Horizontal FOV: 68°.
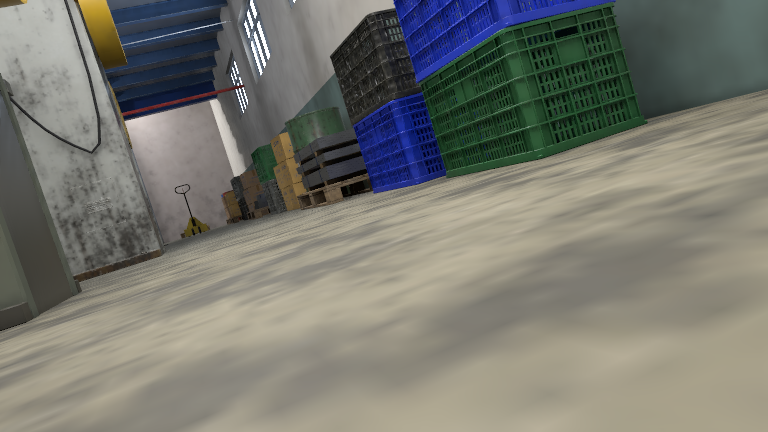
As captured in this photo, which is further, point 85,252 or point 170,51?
point 170,51

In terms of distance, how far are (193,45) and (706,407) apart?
13.728 meters

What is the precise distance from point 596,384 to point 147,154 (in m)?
19.125

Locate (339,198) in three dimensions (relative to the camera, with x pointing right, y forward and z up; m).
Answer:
(-0.325, 4.198, 0.128)

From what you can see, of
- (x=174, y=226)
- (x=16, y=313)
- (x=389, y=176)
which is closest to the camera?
(x=16, y=313)

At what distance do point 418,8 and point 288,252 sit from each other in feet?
4.656

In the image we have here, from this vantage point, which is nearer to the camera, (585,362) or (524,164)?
(585,362)

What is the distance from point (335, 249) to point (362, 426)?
83.8 centimetres

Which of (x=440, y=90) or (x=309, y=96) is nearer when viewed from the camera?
(x=440, y=90)

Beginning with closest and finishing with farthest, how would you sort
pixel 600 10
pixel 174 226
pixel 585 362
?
pixel 585 362 < pixel 600 10 < pixel 174 226

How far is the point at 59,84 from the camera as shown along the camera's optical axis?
438.9 centimetres

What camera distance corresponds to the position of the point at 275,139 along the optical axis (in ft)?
21.465

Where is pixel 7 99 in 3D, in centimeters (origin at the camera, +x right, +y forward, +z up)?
(-160.6, 245.2, 49.7)

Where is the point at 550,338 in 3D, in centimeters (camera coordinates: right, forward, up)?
(9.3, 32.1, -6.8)

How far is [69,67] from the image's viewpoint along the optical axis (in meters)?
4.414

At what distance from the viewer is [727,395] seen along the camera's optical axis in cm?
21.2

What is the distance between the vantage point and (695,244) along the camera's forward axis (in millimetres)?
414

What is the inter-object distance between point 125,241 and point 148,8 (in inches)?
271.10

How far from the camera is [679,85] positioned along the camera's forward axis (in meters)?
2.219

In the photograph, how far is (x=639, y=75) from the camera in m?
2.381

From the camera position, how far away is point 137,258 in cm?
445.9

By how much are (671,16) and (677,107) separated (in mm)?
346

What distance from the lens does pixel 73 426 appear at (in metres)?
0.442
